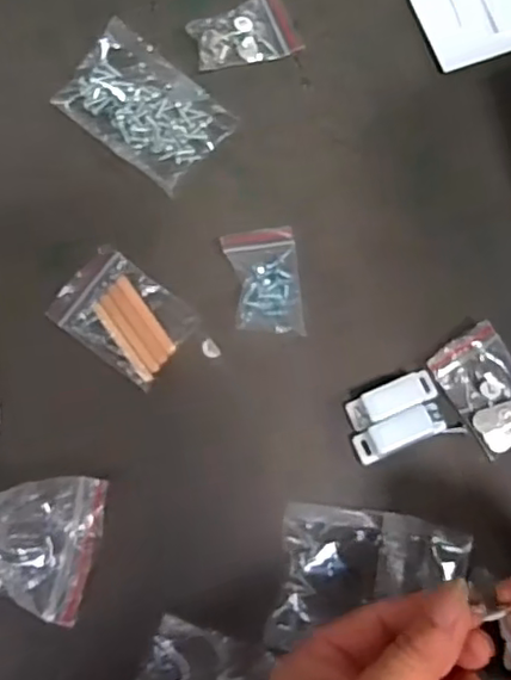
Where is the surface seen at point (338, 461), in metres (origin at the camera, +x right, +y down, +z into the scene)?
(0.042, 0.060, 0.358)

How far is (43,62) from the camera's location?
39.5cm

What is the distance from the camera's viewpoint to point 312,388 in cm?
36.4

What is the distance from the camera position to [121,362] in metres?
0.368

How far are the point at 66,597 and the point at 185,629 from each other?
0.058 m

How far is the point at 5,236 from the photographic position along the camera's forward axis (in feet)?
1.256

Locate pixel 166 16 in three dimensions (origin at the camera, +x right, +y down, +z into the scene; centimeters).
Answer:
(-5.2, -18.9, 39.5)

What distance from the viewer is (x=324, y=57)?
15.27 inches

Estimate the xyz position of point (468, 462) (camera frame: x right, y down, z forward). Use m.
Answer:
(0.107, 0.060, 0.357)

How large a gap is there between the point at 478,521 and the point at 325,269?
5.83 inches

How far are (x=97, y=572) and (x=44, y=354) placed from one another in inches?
4.44

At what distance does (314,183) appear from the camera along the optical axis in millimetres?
378

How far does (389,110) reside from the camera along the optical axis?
379 millimetres

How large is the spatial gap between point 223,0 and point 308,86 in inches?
2.88

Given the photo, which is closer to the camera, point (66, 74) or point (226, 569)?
point (226, 569)

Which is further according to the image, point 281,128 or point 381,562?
point 281,128

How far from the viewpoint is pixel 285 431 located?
36.3 centimetres

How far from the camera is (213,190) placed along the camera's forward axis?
0.375 m

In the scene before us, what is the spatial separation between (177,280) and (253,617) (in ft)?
0.558

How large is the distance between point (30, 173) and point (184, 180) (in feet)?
0.292
